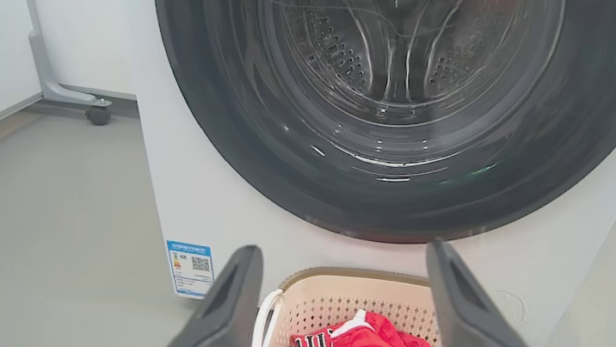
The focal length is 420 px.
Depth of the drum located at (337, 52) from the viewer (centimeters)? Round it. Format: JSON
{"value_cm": 49}

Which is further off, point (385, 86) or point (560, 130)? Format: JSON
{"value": "point (385, 86)"}

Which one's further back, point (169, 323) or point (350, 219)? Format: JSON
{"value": "point (169, 323)"}

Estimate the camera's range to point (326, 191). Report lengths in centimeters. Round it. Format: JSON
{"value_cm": 49}

